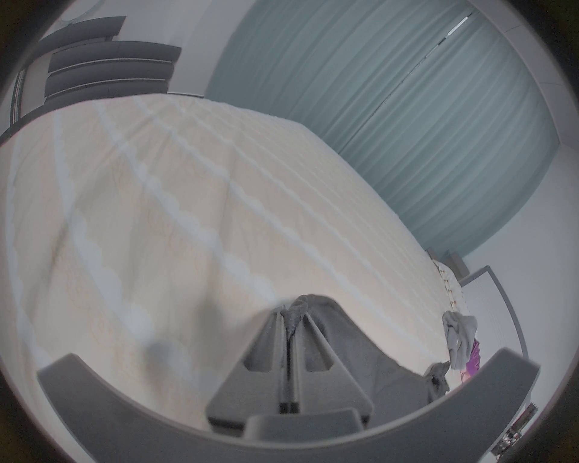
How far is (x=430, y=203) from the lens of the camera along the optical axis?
3.450 ft

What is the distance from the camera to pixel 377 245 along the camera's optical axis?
12.96 inches

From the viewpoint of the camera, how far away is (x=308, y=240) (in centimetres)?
19.0

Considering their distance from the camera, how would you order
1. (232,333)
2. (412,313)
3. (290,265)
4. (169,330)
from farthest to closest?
(412,313) > (290,265) > (232,333) > (169,330)

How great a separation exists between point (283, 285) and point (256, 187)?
4.90 inches

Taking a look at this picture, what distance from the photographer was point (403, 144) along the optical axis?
3.091 ft

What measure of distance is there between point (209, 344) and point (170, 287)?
0.142 ft

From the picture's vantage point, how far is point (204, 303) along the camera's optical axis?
0.088m

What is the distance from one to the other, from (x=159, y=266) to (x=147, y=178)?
88 mm

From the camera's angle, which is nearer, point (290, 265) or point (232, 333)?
point (232, 333)

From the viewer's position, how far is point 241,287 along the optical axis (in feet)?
0.361

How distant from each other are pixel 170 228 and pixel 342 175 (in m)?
0.588

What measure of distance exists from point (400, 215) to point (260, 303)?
152.0 centimetres

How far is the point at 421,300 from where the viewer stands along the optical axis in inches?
12.88

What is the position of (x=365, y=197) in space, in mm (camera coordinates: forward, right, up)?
(560, 293, 128)

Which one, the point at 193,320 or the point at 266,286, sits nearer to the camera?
the point at 193,320

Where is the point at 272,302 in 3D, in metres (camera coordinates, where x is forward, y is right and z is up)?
(0.117, -0.013, -0.056)

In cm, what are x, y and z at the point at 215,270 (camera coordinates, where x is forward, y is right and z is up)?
(10.6, -5.4, -2.9)

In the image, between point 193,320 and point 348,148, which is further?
point 348,148

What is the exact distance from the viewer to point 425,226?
45.64 inches

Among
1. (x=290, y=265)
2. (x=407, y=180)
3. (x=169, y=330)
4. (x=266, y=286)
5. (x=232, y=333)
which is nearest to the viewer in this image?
(x=169, y=330)

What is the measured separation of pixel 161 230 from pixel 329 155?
746 mm

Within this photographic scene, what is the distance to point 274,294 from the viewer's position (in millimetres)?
122
